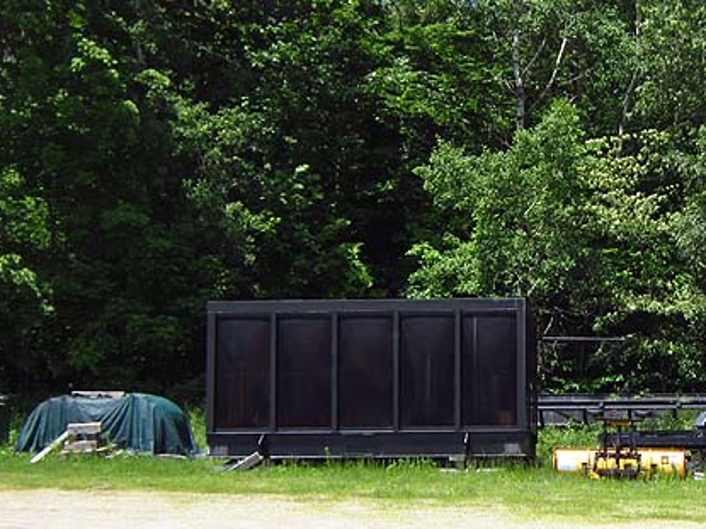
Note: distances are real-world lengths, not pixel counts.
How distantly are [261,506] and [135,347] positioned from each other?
51.9 ft

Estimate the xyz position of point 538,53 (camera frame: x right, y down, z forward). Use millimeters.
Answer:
(4358, -4963, 32323)

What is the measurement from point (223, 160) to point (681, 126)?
10.3 meters

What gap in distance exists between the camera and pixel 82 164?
30201mm

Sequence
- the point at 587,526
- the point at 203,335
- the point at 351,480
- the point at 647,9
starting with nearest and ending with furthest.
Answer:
the point at 587,526 → the point at 351,480 → the point at 647,9 → the point at 203,335

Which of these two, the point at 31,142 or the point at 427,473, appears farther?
the point at 31,142

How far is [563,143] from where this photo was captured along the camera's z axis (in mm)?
27370

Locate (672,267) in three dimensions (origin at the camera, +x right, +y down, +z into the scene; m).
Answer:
(6.58, 0.07, 28.15)

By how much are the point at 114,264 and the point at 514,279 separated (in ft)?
29.3

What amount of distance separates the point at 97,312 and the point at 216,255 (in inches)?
116

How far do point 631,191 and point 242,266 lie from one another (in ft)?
29.7

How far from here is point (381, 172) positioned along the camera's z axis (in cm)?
3659

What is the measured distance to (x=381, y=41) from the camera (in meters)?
36.3

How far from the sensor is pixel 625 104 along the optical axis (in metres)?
31.3

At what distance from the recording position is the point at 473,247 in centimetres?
2817

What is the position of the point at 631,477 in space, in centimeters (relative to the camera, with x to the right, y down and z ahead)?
(338, 258, 1659)

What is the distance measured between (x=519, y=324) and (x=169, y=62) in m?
17.7

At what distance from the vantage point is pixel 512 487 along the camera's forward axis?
16.1 metres

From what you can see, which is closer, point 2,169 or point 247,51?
point 2,169

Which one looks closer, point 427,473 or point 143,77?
point 427,473

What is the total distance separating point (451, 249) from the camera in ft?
103

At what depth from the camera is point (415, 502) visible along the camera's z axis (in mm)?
14737

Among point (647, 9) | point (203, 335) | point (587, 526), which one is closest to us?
point (587, 526)
